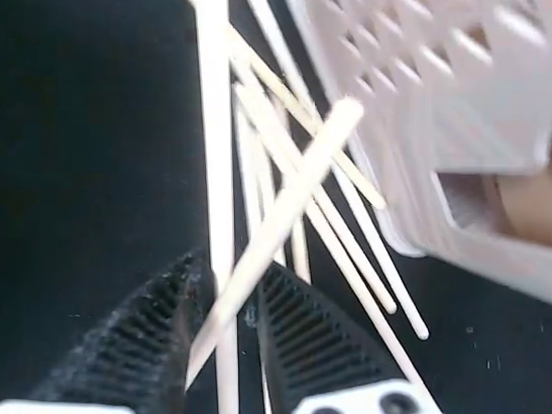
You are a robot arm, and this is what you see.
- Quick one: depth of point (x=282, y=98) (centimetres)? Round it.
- Around 20 cm
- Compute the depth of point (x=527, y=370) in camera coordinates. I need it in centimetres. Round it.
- Around 24 cm
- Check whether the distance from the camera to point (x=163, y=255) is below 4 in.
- No
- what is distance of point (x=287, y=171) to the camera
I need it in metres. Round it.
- Around 0.20 m
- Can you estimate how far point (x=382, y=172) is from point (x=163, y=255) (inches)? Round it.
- Around 4 in
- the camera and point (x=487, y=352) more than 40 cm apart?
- No
